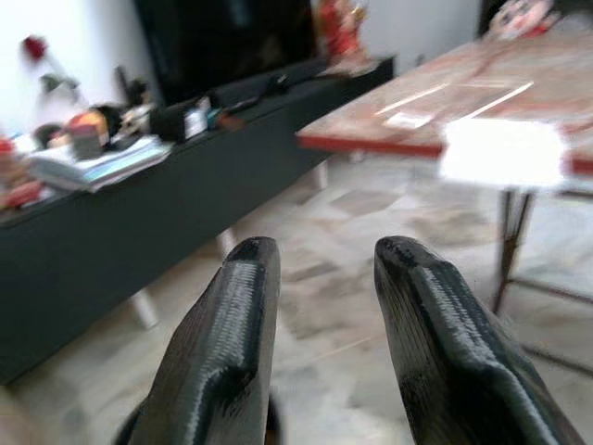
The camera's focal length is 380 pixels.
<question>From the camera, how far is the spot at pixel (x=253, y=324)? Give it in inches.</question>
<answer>2.4 in.</answer>
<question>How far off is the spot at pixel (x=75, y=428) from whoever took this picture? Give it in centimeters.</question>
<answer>94.1 cm.</answer>
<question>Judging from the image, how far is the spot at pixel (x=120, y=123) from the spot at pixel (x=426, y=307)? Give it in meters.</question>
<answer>1.113 m.</answer>
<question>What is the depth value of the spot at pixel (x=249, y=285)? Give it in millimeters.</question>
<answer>69 mm.</answer>
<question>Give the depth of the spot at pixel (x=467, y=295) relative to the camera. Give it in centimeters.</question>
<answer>6.6 cm.</answer>
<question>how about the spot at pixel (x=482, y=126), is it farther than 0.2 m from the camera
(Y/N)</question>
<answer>Y.</answer>
